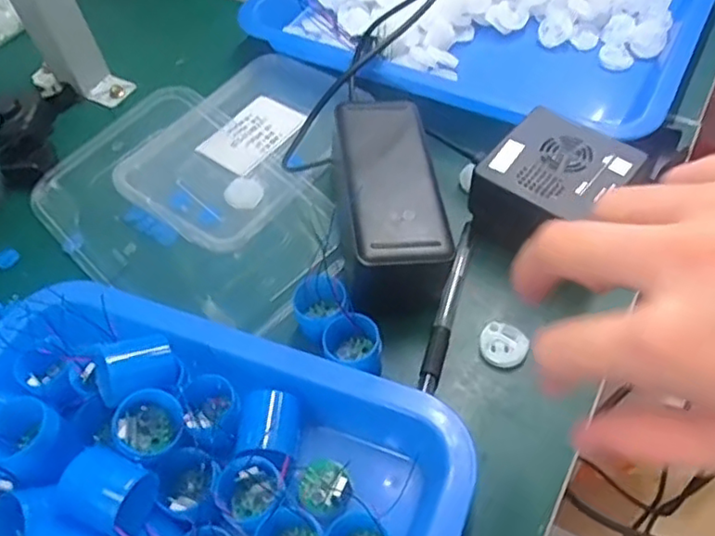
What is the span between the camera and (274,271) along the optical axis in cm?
38.1

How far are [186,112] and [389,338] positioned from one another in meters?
0.23

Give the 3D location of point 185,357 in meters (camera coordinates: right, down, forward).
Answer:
(-0.088, 0.046, 0.327)

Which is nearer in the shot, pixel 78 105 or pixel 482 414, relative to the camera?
pixel 482 414

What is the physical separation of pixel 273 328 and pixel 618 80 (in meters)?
0.32

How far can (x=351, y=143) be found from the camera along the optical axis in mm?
378

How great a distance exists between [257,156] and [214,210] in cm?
5.3

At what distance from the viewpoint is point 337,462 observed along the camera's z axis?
308 millimetres

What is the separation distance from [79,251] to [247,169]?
0.12 meters

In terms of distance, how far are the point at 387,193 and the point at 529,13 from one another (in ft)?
0.83

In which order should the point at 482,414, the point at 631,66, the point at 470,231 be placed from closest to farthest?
1. the point at 482,414
2. the point at 470,231
3. the point at 631,66

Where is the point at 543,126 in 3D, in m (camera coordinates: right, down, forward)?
(0.113, -0.085, 0.376)

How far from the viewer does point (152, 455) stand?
292 millimetres

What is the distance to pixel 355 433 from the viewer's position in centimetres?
31.5

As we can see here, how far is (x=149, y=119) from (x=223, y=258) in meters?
0.13

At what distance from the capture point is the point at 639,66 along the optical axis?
0.47 metres

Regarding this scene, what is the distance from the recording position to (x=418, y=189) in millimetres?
352

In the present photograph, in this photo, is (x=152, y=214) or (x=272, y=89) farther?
(x=272, y=89)

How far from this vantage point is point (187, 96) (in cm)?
46.2

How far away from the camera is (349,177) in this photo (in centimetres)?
36.4

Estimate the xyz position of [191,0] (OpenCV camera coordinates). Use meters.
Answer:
(-0.150, -0.243, 0.578)

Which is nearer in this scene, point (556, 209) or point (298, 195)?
point (556, 209)

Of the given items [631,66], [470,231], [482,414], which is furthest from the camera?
[631,66]
